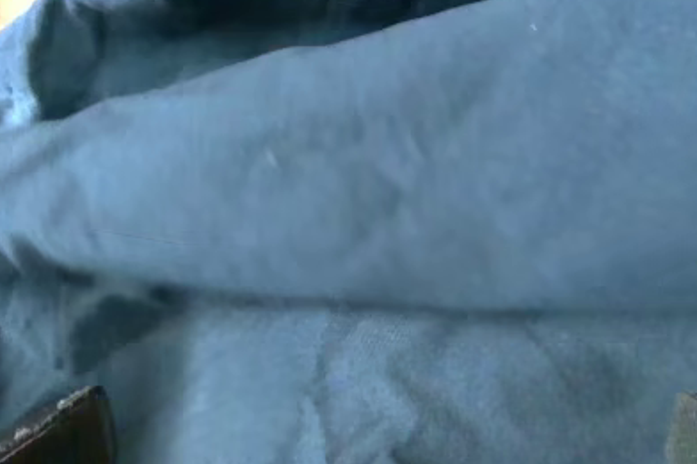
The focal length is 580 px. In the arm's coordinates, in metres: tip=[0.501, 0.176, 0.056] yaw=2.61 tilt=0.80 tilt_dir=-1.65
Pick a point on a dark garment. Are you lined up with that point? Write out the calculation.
Dark garment: at (408, 182)
Where the gripper would land if lowered vertically: (506, 400)
Error right in the picture ≈ -0.011 m
Error up in the picture ≈ 0.049 m
Picture right, in the arm's axes = (cos(yaw), sin(yaw)) = (cos(2.61), sin(2.61)) = (-0.862, 0.507)
Picture up, in the arm's axes = (-sin(yaw), cos(yaw)) = (-0.507, -0.862)
Move = error right * picture right + error up * picture up = -0.011 * (-0.862, 0.507) + 0.049 * (-0.507, -0.862) = (-0.015, -0.048) m
Goal = tip + move = (0.501, 0.176) + (-0.015, -0.048) = (0.486, 0.128) m
Length of the move = sqrt((-0.015)^2 + (-0.048)^2) = 0.050 m
Lined up (within 0.02 m)? 0.050 >= 0.02, so no
